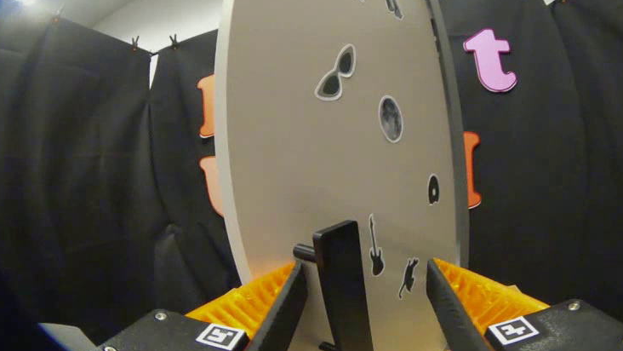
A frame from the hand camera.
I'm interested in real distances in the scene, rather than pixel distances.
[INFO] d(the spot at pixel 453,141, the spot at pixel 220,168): 38.2 centimetres.
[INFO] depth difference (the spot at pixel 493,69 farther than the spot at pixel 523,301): 70.4 centimetres.
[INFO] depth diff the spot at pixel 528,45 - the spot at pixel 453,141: 31.9 centimetres.
